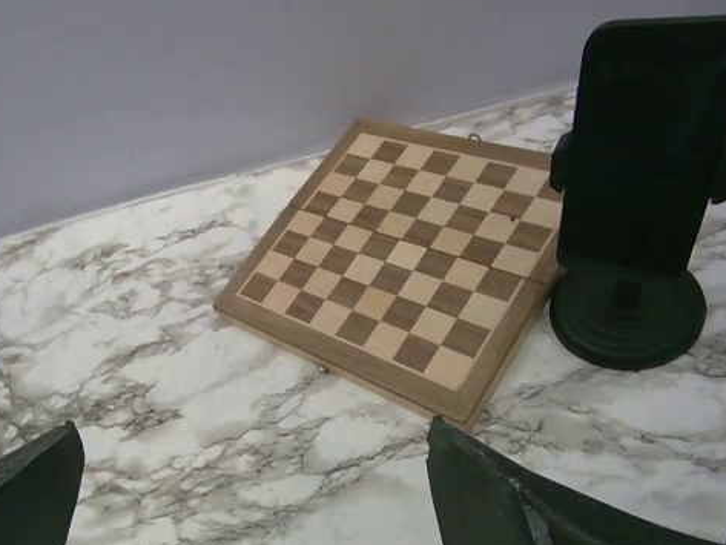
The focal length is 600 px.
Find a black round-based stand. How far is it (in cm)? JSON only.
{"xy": [619, 324], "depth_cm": 47.5}
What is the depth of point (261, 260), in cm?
63.6
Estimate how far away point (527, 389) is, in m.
0.493
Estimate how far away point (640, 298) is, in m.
0.476
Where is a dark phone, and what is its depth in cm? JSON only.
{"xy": [663, 80], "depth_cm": 28.5}
